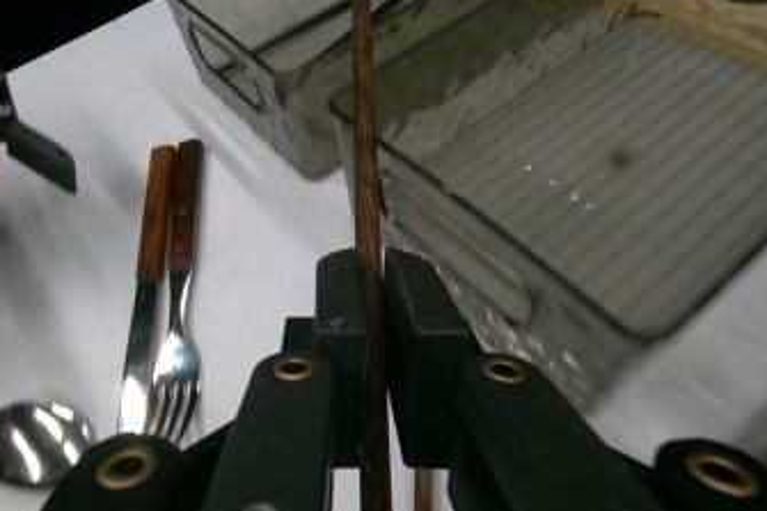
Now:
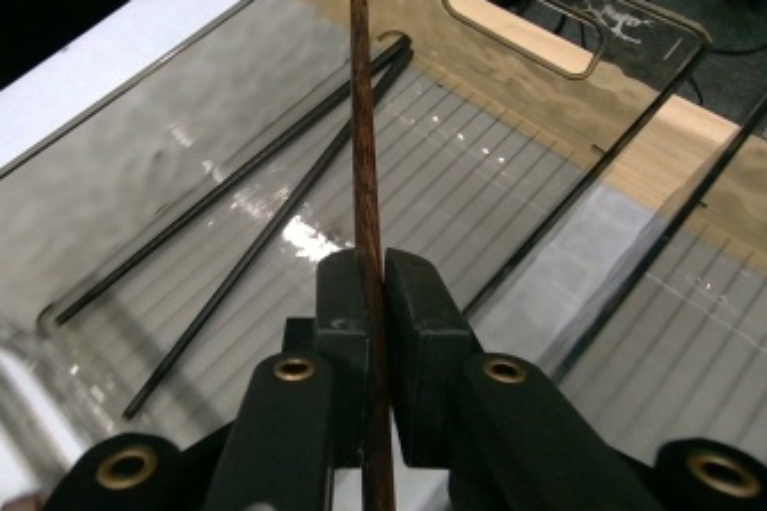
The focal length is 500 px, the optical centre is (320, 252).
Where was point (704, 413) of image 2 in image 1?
[633, 110]
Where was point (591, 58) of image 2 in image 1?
out of view
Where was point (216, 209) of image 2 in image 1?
[320, 27]
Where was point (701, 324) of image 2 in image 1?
[642, 70]
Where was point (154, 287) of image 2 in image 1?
[277, 62]
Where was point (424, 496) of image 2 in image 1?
[435, 144]
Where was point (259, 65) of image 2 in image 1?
out of view
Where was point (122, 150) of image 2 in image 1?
out of view
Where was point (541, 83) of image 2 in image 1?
out of view
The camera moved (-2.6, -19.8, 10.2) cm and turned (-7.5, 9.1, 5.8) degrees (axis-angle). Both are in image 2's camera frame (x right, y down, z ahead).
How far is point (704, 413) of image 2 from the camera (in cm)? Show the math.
Same point in image 1: (633, 110)
Lens distortion: small
Corrected for the turn = (633, 110) rotated by (7.5, -9.1, -5.8) degrees = (526, 24)
Parallax in y = 24 - 413 = -389 px
Pixels from centre = 24 - 252 = -228 px
Depth = (focal length * move down - pixels from centre * move ahead) / parallax = (500 * (-19.8) - (-228) * 10.2) / (-389) = (-9900 - (-2325.6)) / (-389) = -7574.4 / (-389) = 19.5 cm
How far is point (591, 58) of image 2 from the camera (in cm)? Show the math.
Same point in image 1: out of view, so can't triangulate
Depth by eye ~ 22.6 cm
